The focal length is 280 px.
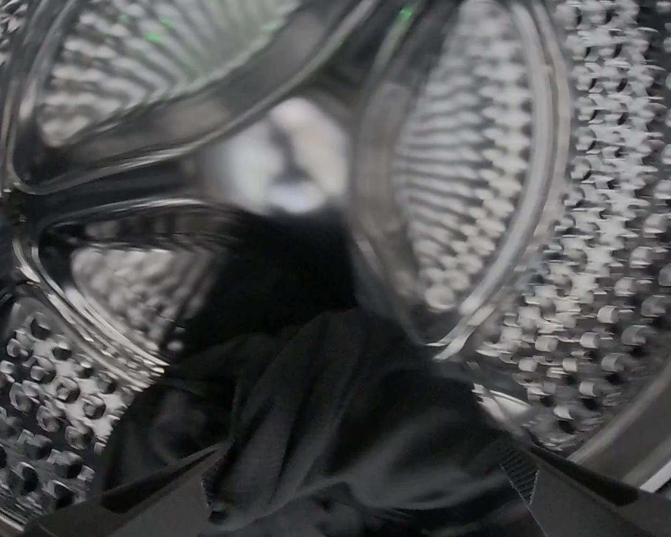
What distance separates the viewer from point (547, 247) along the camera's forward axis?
0.233m

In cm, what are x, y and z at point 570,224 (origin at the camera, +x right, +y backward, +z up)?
(22.1, -21.1, 4.9)

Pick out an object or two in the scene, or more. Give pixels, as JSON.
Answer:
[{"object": "dark garment", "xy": [278, 398]}]

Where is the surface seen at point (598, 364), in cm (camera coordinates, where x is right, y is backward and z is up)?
(23.9, -17.7, -8.1)

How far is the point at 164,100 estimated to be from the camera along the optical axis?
0.479ft

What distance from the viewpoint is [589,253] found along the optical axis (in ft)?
0.632

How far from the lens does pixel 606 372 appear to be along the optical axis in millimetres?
169

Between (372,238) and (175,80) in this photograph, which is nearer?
(175,80)

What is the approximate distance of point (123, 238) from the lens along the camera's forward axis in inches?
7.38

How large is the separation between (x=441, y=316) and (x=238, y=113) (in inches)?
9.83

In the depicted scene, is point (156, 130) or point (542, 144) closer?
point (156, 130)

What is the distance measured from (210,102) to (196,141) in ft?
0.080

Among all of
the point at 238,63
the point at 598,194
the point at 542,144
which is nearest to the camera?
the point at 238,63

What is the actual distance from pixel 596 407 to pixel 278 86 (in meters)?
0.356

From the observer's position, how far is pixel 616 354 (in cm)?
16.5

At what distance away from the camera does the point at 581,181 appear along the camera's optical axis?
0.196 m

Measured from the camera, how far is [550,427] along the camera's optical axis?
0.659ft

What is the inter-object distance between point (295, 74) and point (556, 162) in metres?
0.246
